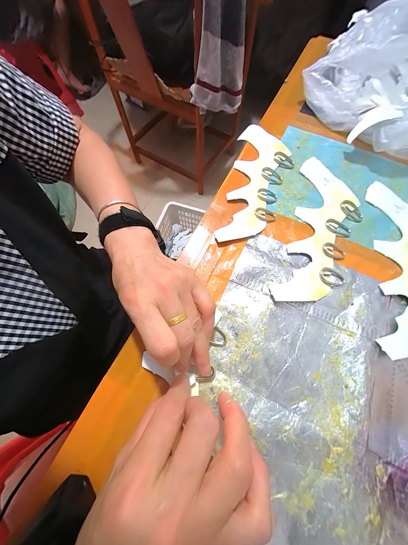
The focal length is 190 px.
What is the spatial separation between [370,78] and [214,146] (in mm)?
1429

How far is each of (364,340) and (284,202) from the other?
0.614 feet

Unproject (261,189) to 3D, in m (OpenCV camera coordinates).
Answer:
(0.079, -0.115, 0.260)

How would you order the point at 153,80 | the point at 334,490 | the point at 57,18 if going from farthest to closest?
the point at 57,18 → the point at 153,80 → the point at 334,490

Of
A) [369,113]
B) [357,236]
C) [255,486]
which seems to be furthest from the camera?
[369,113]

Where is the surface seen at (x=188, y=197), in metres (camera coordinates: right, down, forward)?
(-0.105, -0.509, 1.282)

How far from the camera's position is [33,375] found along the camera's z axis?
0.196 meters

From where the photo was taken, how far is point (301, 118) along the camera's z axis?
0.329 metres

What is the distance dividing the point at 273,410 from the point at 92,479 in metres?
0.166

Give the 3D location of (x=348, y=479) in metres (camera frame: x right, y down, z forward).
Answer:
(0.119, 0.170, 0.155)

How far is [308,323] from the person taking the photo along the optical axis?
8.10 inches

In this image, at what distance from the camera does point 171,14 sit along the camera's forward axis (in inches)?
26.46

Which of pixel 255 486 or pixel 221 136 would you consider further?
pixel 221 136

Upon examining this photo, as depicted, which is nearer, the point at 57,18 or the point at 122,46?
the point at 122,46

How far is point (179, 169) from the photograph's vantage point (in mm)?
1191

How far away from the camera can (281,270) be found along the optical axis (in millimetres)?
219

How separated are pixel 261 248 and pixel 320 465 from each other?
0.209 metres

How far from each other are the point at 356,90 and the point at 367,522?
1.804 ft

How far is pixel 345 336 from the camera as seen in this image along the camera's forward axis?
0.647ft

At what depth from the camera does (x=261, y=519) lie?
0.340 ft

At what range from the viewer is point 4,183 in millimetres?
168

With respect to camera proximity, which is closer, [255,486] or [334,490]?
[255,486]

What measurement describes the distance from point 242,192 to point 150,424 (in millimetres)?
264
